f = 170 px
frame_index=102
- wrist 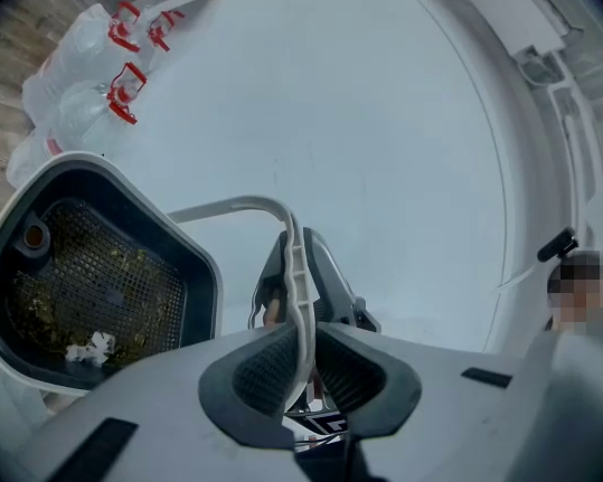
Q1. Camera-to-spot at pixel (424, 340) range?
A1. Close to 0.518m.

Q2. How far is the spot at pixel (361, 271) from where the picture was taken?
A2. The camera is 0.517m from the spot at pixel (361, 271).

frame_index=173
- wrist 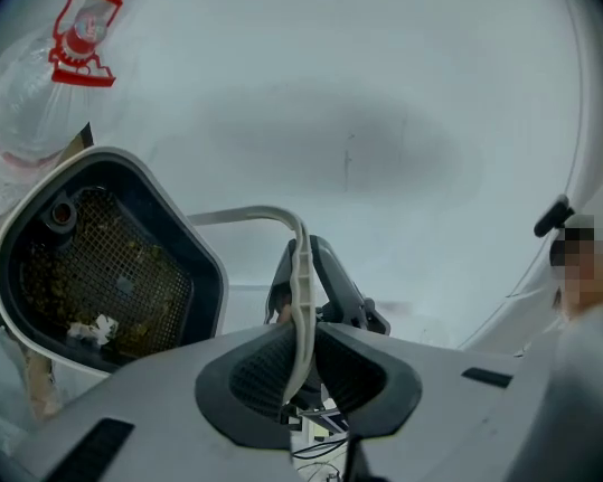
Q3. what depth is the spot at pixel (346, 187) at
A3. 0.357m from the camera.

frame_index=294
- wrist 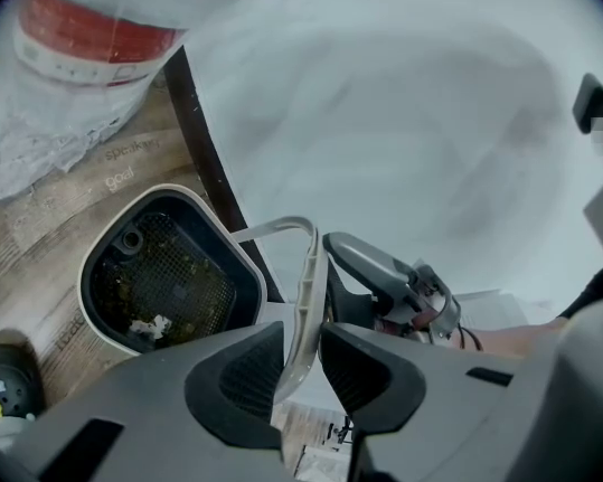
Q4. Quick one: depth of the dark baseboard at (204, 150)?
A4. Roughly 0.338m from the viewpoint.

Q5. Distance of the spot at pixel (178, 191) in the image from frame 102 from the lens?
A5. Around 0.496m.

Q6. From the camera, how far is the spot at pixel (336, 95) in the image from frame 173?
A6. Close to 0.257m.

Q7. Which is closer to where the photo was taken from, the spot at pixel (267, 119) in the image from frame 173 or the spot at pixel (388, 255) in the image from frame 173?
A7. Looks like the spot at pixel (267, 119) in the image from frame 173.

